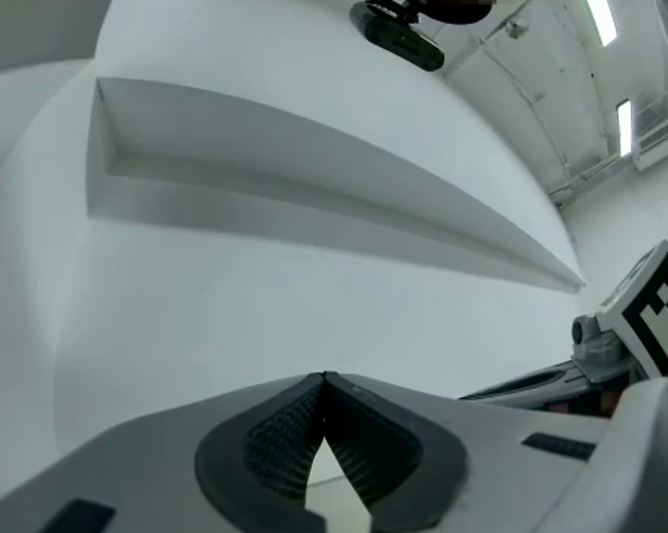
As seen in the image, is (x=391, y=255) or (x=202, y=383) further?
(x=391, y=255)

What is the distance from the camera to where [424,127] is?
592mm

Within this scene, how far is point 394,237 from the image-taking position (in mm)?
586

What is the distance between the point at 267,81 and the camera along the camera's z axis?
0.32 meters

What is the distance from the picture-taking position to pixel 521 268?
111.3 cm

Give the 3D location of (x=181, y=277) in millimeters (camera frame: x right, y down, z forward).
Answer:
(-236, 18, 304)

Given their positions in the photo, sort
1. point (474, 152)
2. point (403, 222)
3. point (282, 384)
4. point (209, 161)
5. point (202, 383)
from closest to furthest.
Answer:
point (282, 384), point (202, 383), point (209, 161), point (403, 222), point (474, 152)

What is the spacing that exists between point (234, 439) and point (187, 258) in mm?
346

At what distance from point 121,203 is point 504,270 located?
53.40 inches

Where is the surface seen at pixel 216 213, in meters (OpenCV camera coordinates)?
(-0.210, -0.096, 0.367)

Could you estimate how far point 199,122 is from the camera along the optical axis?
28.5cm

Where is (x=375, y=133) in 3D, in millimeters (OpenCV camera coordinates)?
(87, -272, 418)

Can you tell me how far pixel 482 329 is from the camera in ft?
2.21

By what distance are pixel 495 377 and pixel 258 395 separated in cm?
87.4

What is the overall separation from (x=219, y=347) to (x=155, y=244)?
0.638 ft

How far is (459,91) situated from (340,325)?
2.33 m

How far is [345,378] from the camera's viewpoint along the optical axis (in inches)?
3.95

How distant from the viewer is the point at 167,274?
0.964ft

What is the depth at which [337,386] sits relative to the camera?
3.69 inches

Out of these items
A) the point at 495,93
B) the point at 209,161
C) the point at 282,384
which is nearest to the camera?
the point at 282,384

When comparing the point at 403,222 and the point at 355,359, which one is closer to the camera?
the point at 355,359

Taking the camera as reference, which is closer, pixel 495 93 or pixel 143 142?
pixel 143 142

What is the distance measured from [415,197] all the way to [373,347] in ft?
1.25
